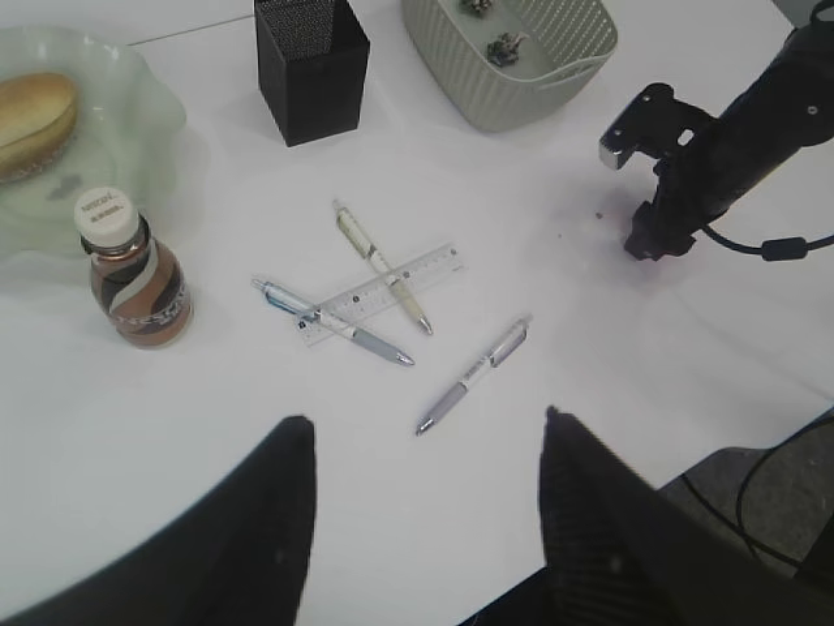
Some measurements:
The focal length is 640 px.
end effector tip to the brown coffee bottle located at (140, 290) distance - 34.4 cm
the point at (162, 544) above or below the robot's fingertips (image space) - below
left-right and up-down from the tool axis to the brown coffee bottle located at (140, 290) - 18.2 cm to the left, then 7.5 cm down
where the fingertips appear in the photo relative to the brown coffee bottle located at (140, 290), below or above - below
